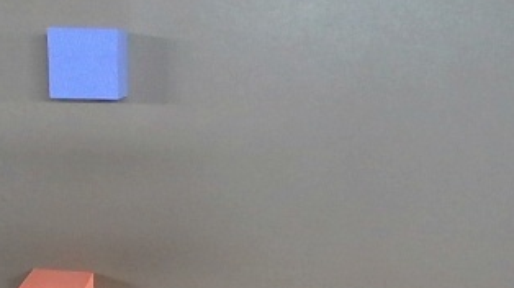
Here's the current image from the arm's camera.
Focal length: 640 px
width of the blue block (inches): 2.6
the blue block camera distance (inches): 21.5
